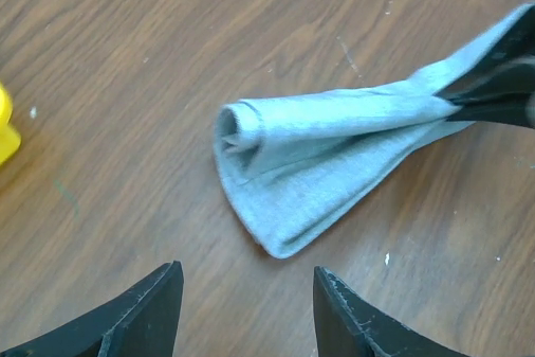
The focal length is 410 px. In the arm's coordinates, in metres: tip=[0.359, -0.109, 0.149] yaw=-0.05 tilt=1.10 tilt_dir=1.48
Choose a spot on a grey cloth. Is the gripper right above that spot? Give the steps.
Grey cloth: pixel (298, 158)
Going straight down, the gripper lands at: (237, 293)
Error right in the picture ≈ 0.040 m
Error up in the picture ≈ 0.090 m
Picture right, in the arm's axes = (cos(yaw), sin(yaw)) = (cos(-0.05), sin(-0.05)) = (0.999, -0.050)
Picture up, in the arm's axes = (-sin(yaw), cos(yaw)) = (0.050, 0.999)
Move = error right × picture right + error up × picture up = 0.040 × (0.999, -0.050) + 0.090 × (0.050, 0.999) = (0.044, 0.088) m
Goal = tip + move = (0.359, -0.109) + (0.044, 0.088) = (0.403, -0.021) m
Distance to move = √(0.044² + 0.088²) = 0.098 m
Lined up (within 0.02 m)? 0.098 ≥ 0.02, so no
